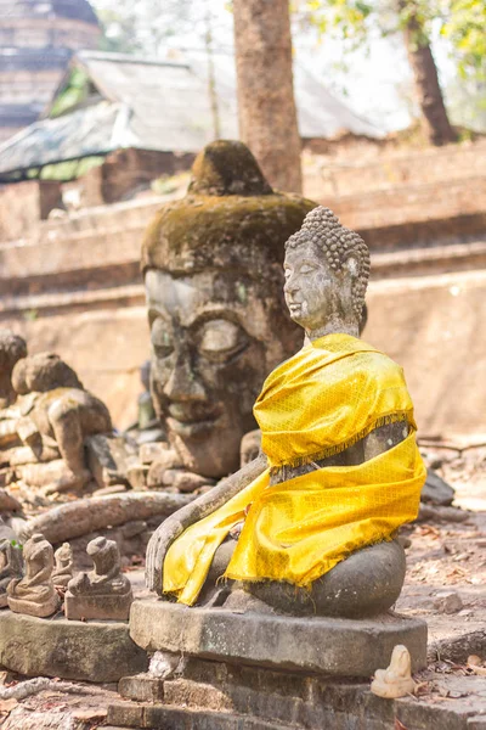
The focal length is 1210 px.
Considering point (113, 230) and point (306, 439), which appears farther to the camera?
point (113, 230)

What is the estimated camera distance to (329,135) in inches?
821

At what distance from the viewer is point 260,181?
303 inches

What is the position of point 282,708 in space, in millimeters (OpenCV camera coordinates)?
(132, 1146, 4043)

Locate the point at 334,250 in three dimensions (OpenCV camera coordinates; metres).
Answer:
(0.34, -0.43, 4.50)

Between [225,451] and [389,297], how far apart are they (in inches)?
144

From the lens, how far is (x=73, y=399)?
26.7 feet

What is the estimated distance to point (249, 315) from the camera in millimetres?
7230

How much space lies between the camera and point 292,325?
7301mm

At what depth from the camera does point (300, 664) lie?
12.8 feet

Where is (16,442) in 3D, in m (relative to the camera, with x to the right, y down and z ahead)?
(-1.61, 0.55, 8.62)

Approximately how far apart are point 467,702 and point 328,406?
1076 millimetres

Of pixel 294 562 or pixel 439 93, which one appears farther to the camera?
pixel 439 93

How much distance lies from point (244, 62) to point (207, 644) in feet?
23.3

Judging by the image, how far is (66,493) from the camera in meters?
8.06

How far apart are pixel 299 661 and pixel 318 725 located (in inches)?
8.9

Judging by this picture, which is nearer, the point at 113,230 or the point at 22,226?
the point at 113,230

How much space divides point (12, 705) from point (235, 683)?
98 cm

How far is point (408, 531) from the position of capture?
7309 millimetres

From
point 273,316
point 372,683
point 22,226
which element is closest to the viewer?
point 372,683

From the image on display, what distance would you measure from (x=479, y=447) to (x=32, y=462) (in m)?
3.67

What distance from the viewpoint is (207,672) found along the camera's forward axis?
4301 millimetres

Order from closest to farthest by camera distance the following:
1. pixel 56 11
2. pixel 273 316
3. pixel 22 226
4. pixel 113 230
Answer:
pixel 273 316 → pixel 113 230 → pixel 22 226 → pixel 56 11
